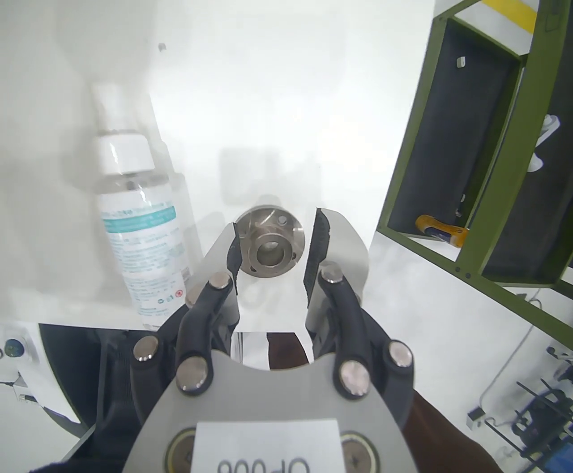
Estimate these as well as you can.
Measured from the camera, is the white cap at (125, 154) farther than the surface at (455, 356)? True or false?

false

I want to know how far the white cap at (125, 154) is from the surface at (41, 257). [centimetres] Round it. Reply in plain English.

Taking depth into account, the white cap at (125, 154) and the surface at (41, 257) are 11 centimetres apart.

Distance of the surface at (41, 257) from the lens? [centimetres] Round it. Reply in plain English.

The surface at (41, 257) is at a depth of 15 centimetres.

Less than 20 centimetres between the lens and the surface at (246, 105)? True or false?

true

